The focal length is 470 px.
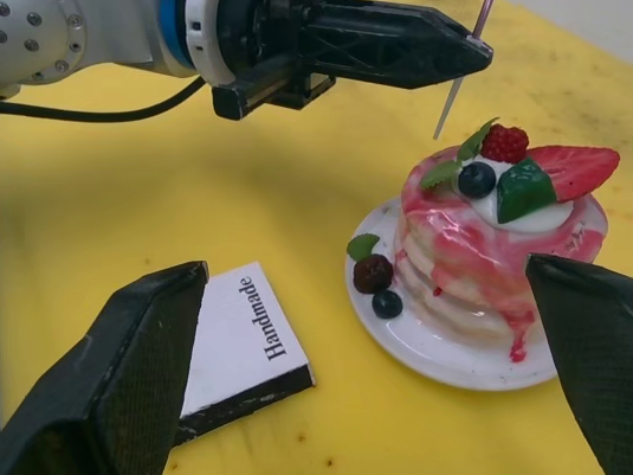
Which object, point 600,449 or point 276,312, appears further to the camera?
point 276,312

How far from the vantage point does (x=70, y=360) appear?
0.212ft

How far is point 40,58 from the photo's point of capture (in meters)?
0.21

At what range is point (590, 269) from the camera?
82 millimetres

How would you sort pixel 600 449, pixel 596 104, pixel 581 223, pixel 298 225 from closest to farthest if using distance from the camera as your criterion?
pixel 600 449 < pixel 581 223 < pixel 298 225 < pixel 596 104

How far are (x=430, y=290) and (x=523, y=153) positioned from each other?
0.221ft

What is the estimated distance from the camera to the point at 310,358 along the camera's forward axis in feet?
0.72

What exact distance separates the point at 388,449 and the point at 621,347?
0.477 ft

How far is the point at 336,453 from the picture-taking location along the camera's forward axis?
19.5cm

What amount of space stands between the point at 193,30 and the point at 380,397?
0.18m

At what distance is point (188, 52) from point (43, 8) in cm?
6.4

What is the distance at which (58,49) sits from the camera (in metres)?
0.21

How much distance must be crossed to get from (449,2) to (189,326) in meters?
0.49

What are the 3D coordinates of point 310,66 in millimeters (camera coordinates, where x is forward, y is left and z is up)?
(189, 2, 70)

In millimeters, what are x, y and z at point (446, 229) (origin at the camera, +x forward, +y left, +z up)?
(174, -50, 3)

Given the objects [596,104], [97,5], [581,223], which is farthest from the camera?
[596,104]

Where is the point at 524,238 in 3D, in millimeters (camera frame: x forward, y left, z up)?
(169, -77, -1)

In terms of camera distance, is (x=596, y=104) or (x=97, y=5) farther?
(x=596, y=104)

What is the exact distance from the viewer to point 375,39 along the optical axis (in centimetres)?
16.8

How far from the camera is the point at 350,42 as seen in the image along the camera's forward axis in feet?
0.57

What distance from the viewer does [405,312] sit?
21.1 cm

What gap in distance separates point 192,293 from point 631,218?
282mm
